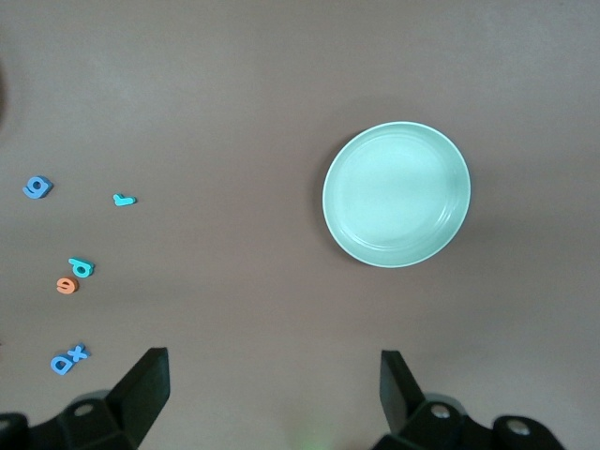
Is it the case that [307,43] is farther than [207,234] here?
No

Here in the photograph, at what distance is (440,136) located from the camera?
0.46 m

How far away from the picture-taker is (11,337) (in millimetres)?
560

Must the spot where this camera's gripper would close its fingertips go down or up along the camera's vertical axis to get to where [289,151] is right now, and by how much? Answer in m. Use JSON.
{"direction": "up", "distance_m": 0.161}

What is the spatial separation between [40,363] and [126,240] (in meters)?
0.26

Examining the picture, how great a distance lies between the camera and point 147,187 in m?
0.50

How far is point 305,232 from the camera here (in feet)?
1.71

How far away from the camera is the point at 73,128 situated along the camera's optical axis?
1.553ft

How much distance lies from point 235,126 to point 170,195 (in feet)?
0.44

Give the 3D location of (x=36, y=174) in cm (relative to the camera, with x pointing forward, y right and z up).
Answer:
(48.9, -36.3, 7.0)

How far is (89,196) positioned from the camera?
499 mm

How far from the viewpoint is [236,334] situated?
1.860 ft

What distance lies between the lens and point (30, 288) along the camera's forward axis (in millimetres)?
537

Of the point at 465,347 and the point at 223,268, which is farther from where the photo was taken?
the point at 465,347

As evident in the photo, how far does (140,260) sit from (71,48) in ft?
0.94

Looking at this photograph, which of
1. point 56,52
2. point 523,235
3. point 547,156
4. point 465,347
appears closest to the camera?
point 56,52

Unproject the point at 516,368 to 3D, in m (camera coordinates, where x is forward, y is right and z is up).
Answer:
(0.597, 0.355, -0.237)

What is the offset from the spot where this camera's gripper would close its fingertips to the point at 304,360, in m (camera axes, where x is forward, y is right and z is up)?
(0.419, 0.014, -0.156)

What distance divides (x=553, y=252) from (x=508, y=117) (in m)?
0.22

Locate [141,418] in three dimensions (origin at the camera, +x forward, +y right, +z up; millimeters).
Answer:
(124, -56, -67)

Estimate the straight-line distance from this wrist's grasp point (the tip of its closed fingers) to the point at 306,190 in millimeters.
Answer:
358

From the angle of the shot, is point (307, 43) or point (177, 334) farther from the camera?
point (177, 334)

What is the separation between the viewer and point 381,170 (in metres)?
0.49

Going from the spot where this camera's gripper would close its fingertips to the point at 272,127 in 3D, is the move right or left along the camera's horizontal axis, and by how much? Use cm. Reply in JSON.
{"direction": "left", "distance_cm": 2.9}

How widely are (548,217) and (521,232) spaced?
0.04 metres

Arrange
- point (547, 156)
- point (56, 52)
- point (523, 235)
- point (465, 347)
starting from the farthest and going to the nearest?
point (465, 347), point (523, 235), point (547, 156), point (56, 52)

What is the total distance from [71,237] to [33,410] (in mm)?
325
